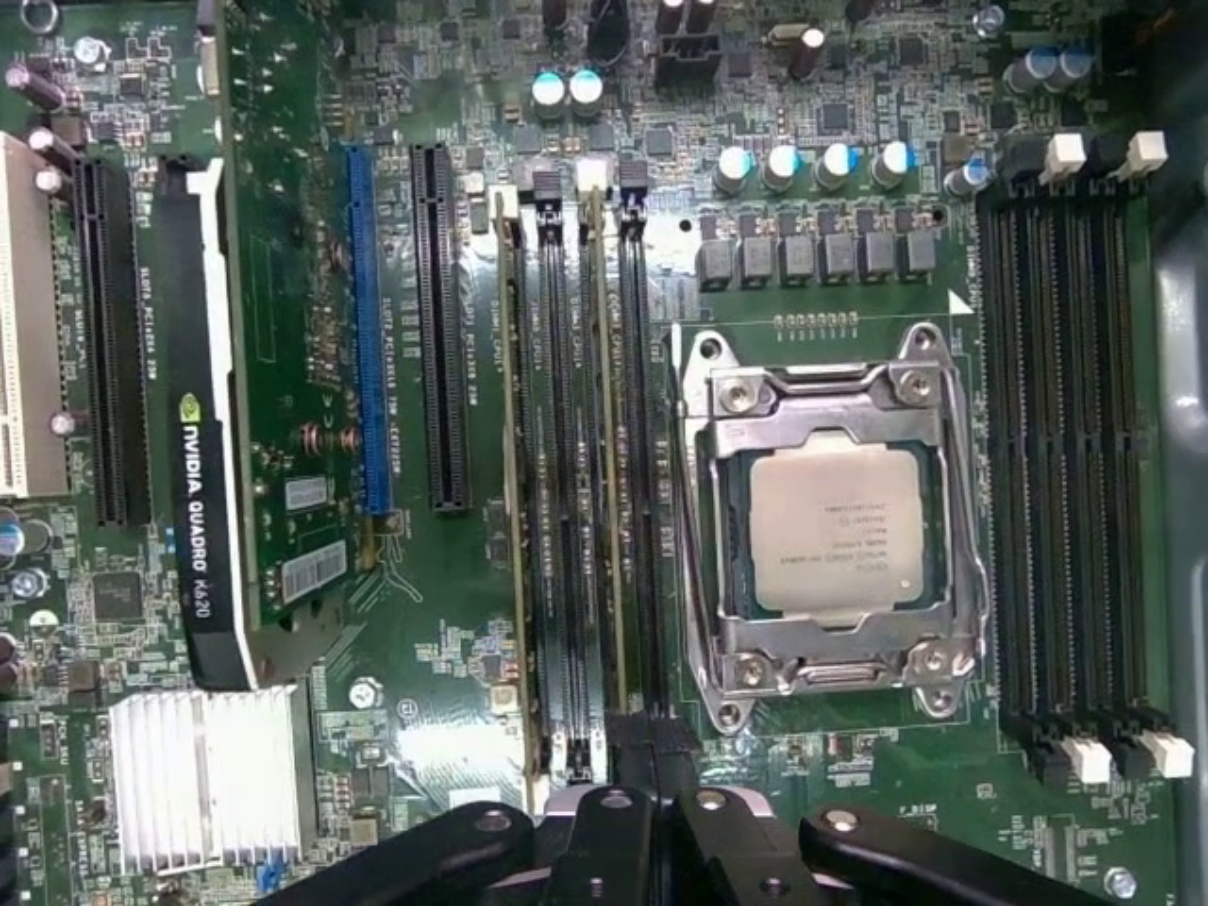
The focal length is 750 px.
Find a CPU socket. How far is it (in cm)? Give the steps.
Pixel: (829, 527)
Edges: (820, 367), (840, 689)
Size in the image = sqrt((840 - 820)^2 + (689 - 367)^2) = 323 px
Real size ≈ 8.2 cm
Depth = focal length * real size / size in the image = 750 * 8.2 / 323 = 19.0 cm
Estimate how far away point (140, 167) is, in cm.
18.8
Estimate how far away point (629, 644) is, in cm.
19.1
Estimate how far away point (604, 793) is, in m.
0.11
